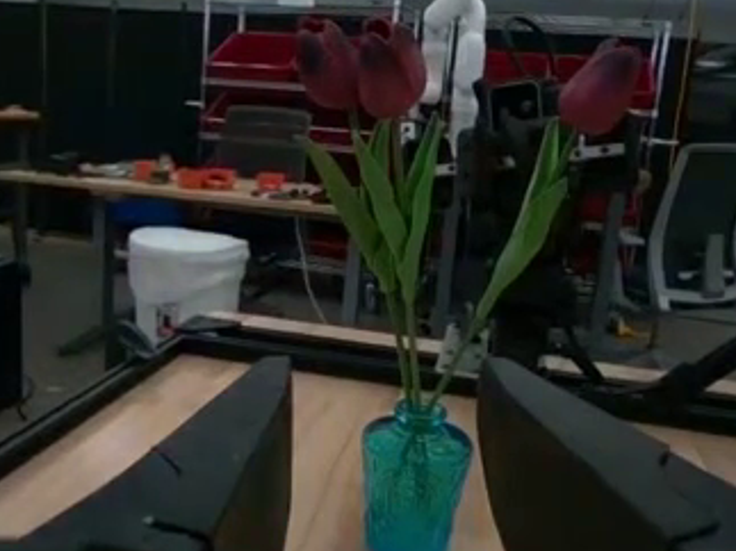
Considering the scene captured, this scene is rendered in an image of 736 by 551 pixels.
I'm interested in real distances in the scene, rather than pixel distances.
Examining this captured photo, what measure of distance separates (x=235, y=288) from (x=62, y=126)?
248.8 cm

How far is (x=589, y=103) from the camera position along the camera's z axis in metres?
0.362

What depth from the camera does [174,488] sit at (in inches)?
2.57

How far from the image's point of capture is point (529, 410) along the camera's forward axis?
8.8cm

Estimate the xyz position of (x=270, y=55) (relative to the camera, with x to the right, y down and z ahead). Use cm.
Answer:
(-56.3, -125.3, 416.9)

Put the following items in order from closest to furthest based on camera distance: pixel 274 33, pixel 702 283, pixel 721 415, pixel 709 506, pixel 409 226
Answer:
pixel 709 506, pixel 409 226, pixel 721 415, pixel 702 283, pixel 274 33

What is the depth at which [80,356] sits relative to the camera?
3059 mm

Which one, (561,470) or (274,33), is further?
(274,33)

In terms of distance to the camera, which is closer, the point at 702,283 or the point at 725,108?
the point at 702,283

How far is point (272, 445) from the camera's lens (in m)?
0.079

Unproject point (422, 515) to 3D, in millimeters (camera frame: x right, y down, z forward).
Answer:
(33, 147, 455)

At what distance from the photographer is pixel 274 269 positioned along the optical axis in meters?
3.765

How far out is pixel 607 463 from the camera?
0.242ft

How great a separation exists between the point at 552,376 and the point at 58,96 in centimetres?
450.2

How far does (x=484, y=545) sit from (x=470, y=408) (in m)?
0.244

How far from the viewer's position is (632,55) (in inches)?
13.79

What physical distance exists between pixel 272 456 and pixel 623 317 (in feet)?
12.291

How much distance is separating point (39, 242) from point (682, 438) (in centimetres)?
500.2

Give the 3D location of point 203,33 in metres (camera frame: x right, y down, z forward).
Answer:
(-1.009, -1.487, 4.456)

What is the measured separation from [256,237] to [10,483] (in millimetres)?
2908

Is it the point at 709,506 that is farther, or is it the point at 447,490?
the point at 447,490

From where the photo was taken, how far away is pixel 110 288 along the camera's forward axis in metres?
3.455

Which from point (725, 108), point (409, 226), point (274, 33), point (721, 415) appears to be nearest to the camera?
point (409, 226)
